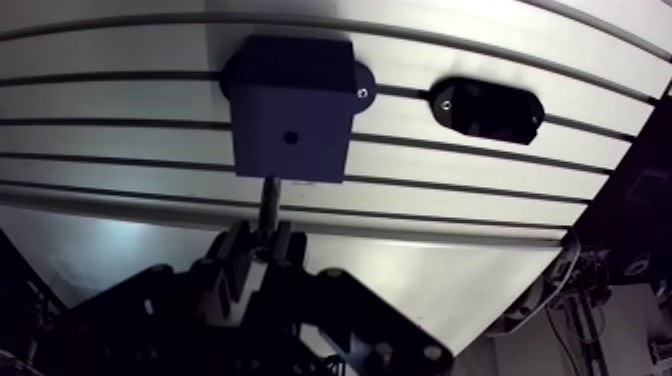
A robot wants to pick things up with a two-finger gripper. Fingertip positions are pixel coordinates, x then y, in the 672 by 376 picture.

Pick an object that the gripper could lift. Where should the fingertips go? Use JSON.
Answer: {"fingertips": [[229, 76], [363, 83]]}

